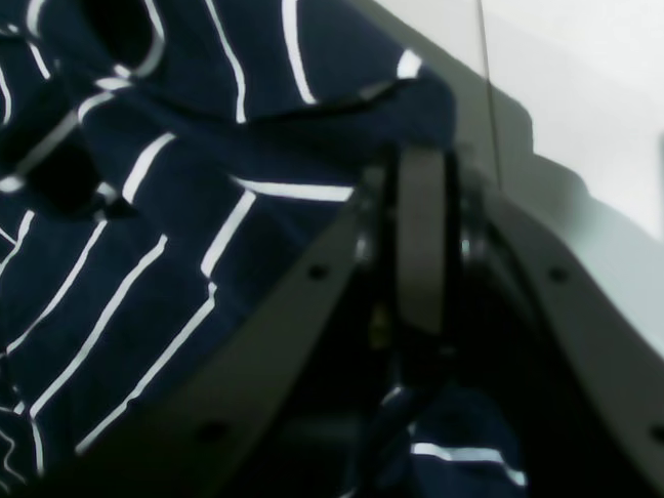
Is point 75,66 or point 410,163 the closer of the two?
point 410,163

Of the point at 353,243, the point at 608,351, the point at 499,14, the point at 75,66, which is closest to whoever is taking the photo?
the point at 608,351

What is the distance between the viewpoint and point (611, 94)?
4.62 inches

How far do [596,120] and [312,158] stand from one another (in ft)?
0.228

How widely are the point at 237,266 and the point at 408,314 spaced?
0.082m

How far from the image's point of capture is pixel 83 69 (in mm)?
183

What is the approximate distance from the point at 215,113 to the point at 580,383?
4.92 inches

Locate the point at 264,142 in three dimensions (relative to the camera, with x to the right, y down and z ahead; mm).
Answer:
(-16, -27, 150)

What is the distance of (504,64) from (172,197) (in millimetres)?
98

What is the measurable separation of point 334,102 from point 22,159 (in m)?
0.142

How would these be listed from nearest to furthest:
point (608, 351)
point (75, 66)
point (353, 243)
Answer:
1. point (608, 351)
2. point (353, 243)
3. point (75, 66)

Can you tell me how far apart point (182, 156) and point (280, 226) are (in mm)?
37

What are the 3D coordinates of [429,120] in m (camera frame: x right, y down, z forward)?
(0.023, -0.030, 0.130)

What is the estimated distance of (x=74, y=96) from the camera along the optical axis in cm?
19.2

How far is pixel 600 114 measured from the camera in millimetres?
120

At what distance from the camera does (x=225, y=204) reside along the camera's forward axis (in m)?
0.162

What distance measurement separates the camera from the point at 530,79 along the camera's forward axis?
127mm

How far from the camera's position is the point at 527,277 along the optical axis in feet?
0.242

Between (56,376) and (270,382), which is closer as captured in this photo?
(270,382)

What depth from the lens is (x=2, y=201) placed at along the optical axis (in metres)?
0.237

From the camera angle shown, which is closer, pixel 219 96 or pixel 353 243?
pixel 353 243

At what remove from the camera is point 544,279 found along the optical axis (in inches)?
2.87

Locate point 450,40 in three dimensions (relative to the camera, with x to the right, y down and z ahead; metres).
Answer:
(0.029, -0.051, 0.134)
